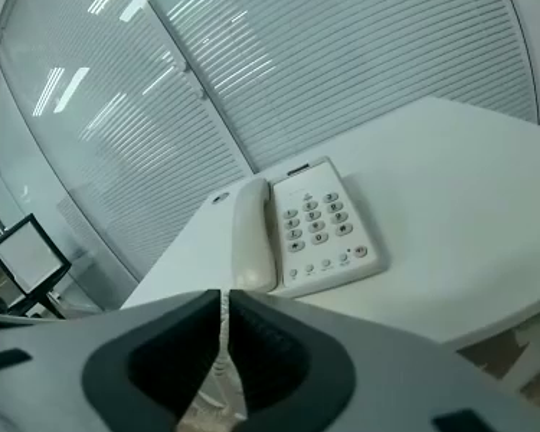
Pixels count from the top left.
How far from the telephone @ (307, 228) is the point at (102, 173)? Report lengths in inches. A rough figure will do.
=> 42 inches
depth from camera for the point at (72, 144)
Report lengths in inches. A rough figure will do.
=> 31 inches
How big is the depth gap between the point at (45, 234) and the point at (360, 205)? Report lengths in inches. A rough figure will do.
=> 26 inches
